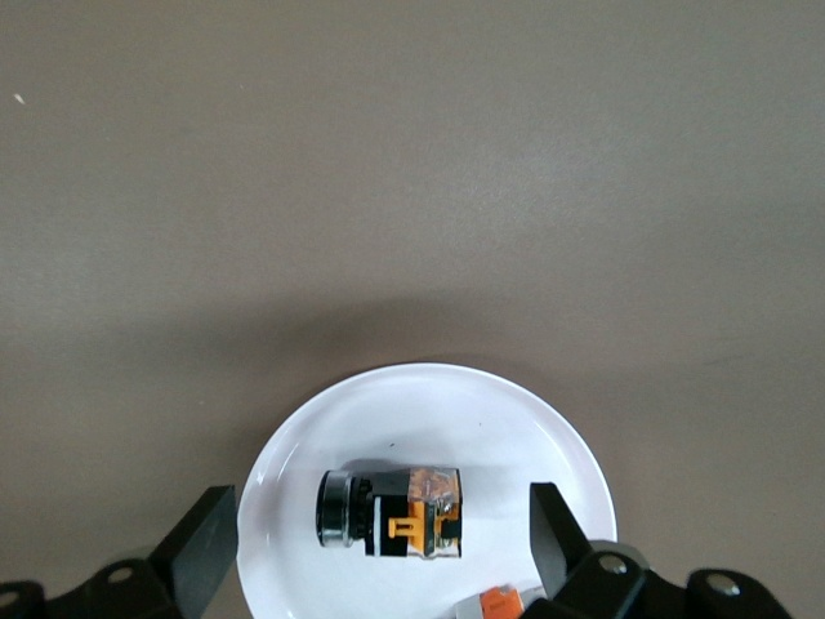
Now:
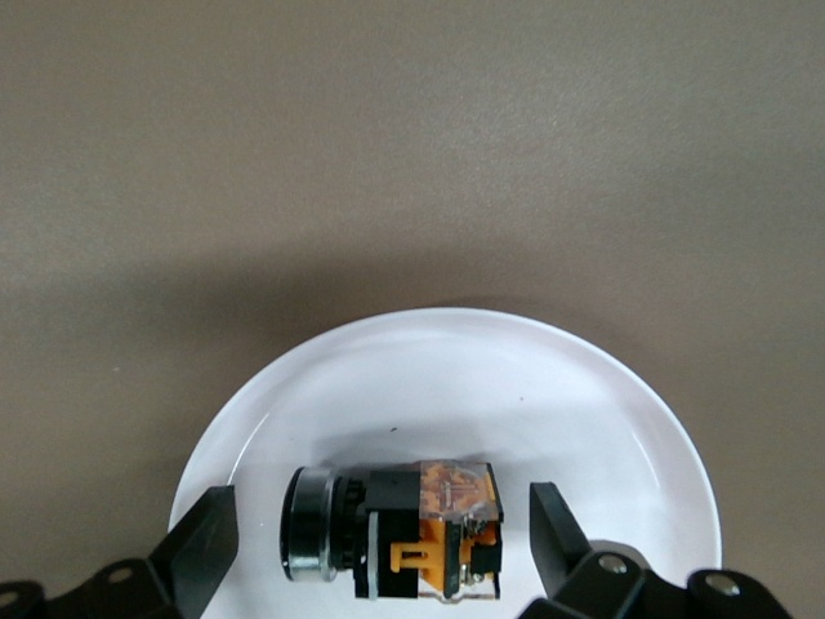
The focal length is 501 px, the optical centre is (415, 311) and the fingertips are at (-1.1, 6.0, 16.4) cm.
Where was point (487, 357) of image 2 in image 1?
[459, 396]
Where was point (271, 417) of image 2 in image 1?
[308, 436]
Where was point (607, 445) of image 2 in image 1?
[540, 457]
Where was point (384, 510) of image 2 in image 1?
[384, 495]
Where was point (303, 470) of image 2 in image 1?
[330, 472]
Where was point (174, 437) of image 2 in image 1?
[240, 449]
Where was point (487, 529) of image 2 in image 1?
[453, 509]
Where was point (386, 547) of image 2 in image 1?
[385, 521]
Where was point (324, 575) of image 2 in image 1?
[345, 542]
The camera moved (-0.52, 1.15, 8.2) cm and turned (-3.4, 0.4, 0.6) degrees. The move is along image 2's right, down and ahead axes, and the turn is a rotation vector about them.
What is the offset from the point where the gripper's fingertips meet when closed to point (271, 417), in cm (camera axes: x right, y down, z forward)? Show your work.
In image 1: (308, 436)
Lens distortion: small
With the camera's turn undone = (308, 436) rotated by (3.4, -0.4, -0.6) degrees = (307, 406)
Shift in x = 307 - 271 = 36 px
Pixels from centre = 307 - 415 = -108 px
Depth = (focal length * move right - pixels from centre * move ahead) / shift = (501 * (-0.52) - (-108) * 8.2) / 36 = (-260.52 - (-885.6)) / 36 = 625.08 / 36 = 17.4 cm
Right of the camera = (x - centre x) * depth / focal length = (271 - 415) * 17.4 / 501 = -5.0 cm
Down from the camera = (y - centre y) * depth / focal length = (417 - 311) * 17.4 / 501 = 3.7 cm
Offset = (right, down, depth) - fingertips = (-5.0, 3.7, 17.4) - (-1.1, 6.0, 16.4) = (-3.9, -2.3, 1.0) cm
If I closed now, would that point be between the fingertips? no
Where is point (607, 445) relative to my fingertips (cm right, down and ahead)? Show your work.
In image 1: (540, 457)
Lens distortion: small
With the camera's turn undone = (540, 457) rotated by (3.4, -0.4, -0.6) degrees = (536, 424)
Shift in x = 536 - 607 = -71 px
Pixels from centre = 536 - 415 = 121 px
Depth = (focal length * move right - pixels from centre * move ahead) / shift = (501 * (-0.52) - 121 * 8.2) / (-71) = (-260.52 - 992.2) / (-71) = -1252.72 / (-71) = 17.6 cm
Right of the camera = (x - centre x) * depth / focal length = (607 - 415) * 17.6 / 501 = 6.7 cm
Down from the camera = (y - centre y) * depth / focal length = (445 - 311) * 17.6 / 501 = 4.7 cm
Offset = (right, down, depth) - fingertips = (6.7, 4.7, 17.6) - (-1.1, 6.0, 16.4) = (7.8, -1.3, 1.2) cm
If I closed now, would that point be between the fingertips? no
